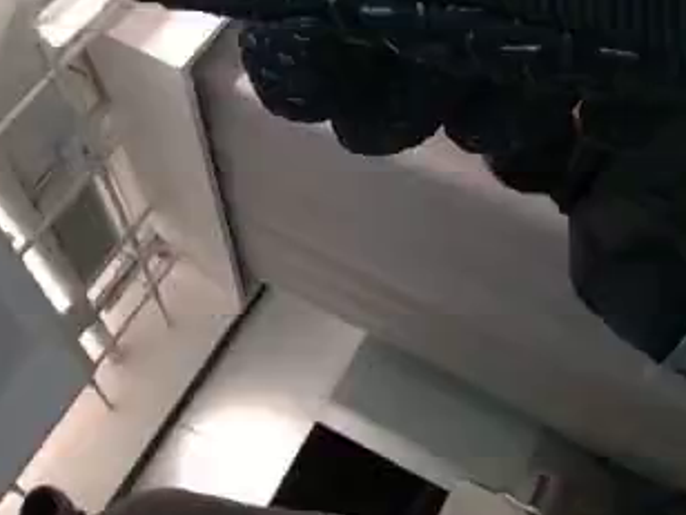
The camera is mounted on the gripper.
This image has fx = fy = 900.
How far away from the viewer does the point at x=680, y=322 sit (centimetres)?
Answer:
Approx. 137.7 centimetres
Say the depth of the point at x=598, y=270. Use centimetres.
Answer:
Approx. 145.7 centimetres
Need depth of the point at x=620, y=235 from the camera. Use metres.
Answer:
Approx. 1.382 metres
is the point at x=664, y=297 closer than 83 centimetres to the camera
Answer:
Nope
